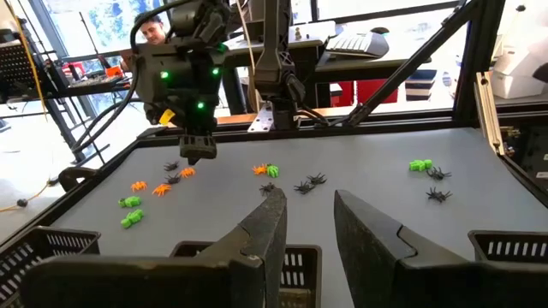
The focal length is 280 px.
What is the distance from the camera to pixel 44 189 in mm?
2405

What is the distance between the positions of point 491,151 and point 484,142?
0.03m

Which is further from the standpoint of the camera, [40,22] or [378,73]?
[40,22]

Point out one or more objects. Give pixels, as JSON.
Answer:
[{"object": "person", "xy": [154, 31]}]

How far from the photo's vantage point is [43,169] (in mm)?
2768

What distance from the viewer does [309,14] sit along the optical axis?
3.47m

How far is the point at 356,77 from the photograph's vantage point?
929 millimetres

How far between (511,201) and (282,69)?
415 millimetres

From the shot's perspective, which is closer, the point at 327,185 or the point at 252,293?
the point at 252,293

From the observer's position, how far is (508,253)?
0.857 ft

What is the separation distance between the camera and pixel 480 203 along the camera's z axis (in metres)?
0.37

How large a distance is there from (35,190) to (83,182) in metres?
2.58

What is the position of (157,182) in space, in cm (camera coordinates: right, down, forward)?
(-22.9, 4.9, 53.1)

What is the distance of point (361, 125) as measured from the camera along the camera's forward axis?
0.59m

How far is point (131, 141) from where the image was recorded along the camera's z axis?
0.69 m

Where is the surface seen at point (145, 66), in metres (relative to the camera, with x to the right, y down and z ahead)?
(-0.169, -0.117, 0.355)

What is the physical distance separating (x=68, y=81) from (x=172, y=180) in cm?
207.1

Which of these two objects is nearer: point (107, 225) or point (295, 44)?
point (107, 225)
